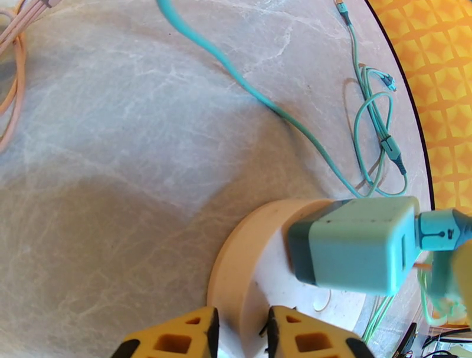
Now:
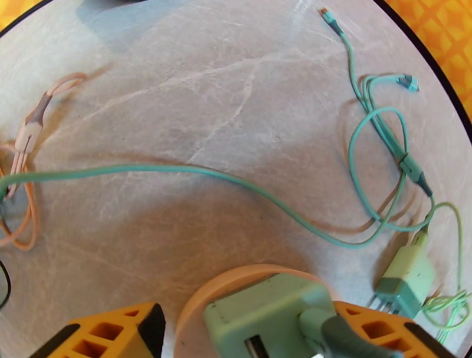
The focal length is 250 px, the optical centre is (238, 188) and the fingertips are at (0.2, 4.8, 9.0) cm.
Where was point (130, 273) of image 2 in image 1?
[157, 197]
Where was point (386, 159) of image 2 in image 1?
[372, 135]
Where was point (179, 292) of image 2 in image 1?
[218, 225]
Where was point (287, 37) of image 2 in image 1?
[313, 10]
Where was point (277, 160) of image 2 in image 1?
[308, 106]
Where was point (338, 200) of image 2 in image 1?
[345, 156]
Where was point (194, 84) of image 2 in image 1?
[244, 13]
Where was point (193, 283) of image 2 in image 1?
[233, 214]
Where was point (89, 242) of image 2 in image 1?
[101, 148]
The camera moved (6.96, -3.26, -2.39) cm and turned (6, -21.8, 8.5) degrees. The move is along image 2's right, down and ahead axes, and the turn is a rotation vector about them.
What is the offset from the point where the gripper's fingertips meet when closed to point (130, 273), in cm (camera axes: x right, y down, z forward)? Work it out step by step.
In image 1: (157, 197)
Lens distortion: too large to triangulate
Depth ≈ 12.7 cm
Right of the camera ≈ -6.2 cm
Down from the camera ≈ 4.9 cm
From the fingertips = (right, down, depth) − fingertips = (-6.2, 4.9, 12.7) − (0.2, 4.8, 9.0) = (-6.4, 0.1, 3.7) cm
Between the fingers? no
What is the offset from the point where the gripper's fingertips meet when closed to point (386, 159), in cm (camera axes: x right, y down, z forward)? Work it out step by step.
In image 1: (372, 135)
Lens distortion: small
Without the rotation = (372, 135) rotated by (-6, 21.8, -8.5) degrees = (516, 115)
Parallax in x = 516 − 386 = 130 px
Pixels from centre = 516 − 238 = 278 px
Depth = (focal length × move right − pixels from centre × move ahead) / parallax = (250 × 6.96 − 278 × (-2.39)) / 130 = (1740 − (-664.42)) / 130 = 2404.42 / 130 = 18.5 cm
Right of the camera ≈ 12.8 cm
Down from the camera ≈ -2.5 cm
From the fingertips = (right, down, depth) − fingertips = (12.8, -2.5, 18.5) − (0.2, 4.8, 9.0) = (12.6, -7.3, 9.5) cm
Between the fingers? no
